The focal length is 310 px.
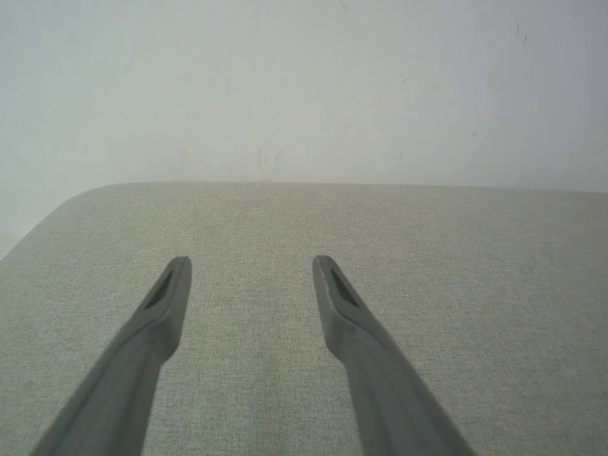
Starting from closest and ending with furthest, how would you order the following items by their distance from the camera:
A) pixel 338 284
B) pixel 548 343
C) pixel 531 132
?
pixel 338 284, pixel 548 343, pixel 531 132

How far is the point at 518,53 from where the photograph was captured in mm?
529

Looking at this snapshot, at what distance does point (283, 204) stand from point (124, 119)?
0.365 meters

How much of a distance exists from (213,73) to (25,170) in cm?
43.4

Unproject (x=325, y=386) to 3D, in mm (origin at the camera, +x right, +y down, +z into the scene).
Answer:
(12, 98, 198)

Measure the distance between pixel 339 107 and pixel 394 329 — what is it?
42.4 centimetres

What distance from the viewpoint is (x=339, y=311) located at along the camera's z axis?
0.083 meters

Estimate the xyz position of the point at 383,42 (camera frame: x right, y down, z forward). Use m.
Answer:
(0.124, -0.291, 0.499)

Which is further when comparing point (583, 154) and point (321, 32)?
point (583, 154)

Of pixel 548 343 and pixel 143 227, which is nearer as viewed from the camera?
pixel 548 343

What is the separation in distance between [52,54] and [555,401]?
72.3 centimetres

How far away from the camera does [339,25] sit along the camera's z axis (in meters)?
0.478

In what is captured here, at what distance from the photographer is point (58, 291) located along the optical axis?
0.245 metres

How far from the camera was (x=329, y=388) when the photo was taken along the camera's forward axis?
0.645 ft

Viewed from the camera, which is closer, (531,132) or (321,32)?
(321,32)

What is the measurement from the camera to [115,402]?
0.055 metres

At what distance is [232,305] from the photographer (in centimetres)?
24.1

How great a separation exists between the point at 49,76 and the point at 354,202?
21.35 inches

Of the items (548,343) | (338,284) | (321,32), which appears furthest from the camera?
(321,32)

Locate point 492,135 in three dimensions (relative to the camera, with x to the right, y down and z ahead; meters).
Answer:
(0.343, -0.170, 0.609)

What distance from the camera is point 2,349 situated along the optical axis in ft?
0.648

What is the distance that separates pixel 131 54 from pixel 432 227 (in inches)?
20.10

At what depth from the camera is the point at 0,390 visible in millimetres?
174
